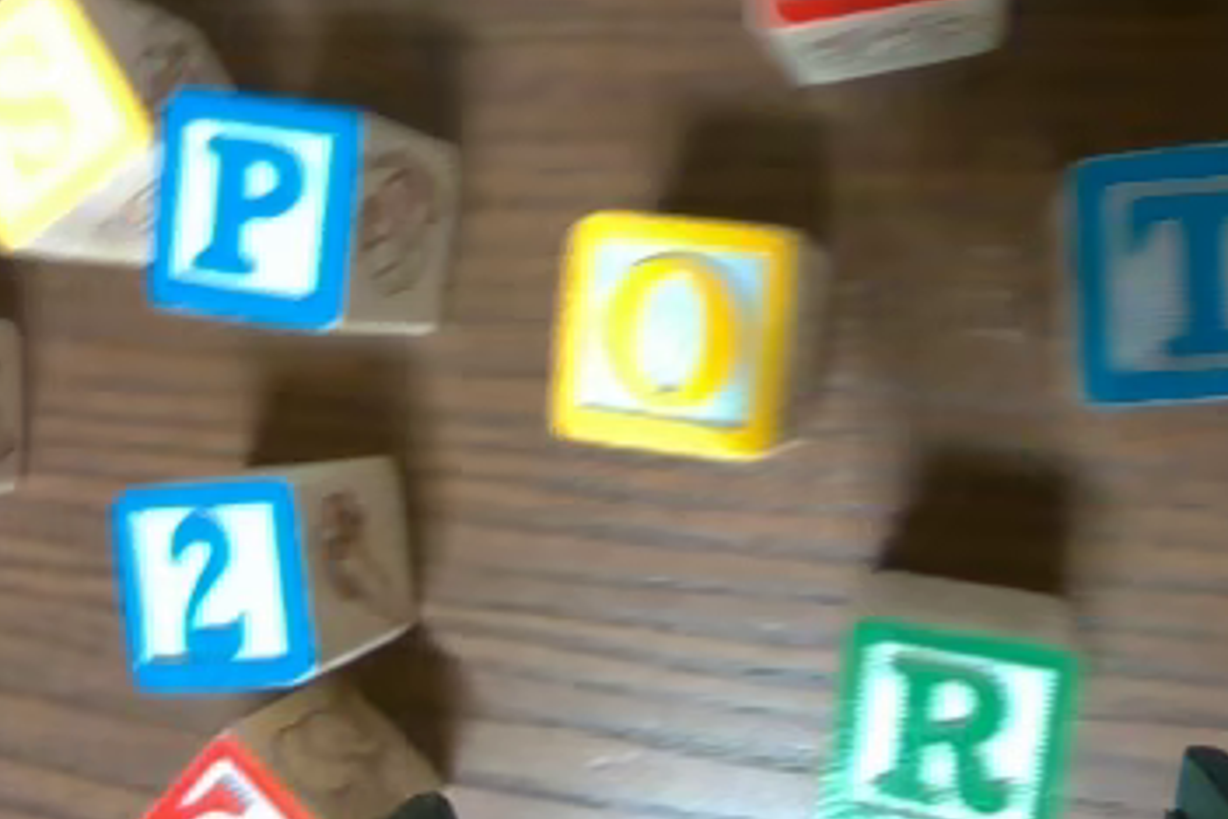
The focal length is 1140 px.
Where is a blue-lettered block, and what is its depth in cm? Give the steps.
Pixel: (1198, 222)
Endpoints: (1195, 149), (1216, 396)
Apparent size = √((1216 - 1195)² + (396 - 149)²) = 248 px
True size ≈ 3.0 cm
Distance from the camera = focal length · true size / apparent size = 1140 · 3.0 / 248 = 13.8 cm
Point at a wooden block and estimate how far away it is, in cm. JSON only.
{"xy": [40, 96], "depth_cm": 15.9}
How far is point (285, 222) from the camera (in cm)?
15.5
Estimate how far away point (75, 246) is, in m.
0.172
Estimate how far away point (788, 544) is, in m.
0.178
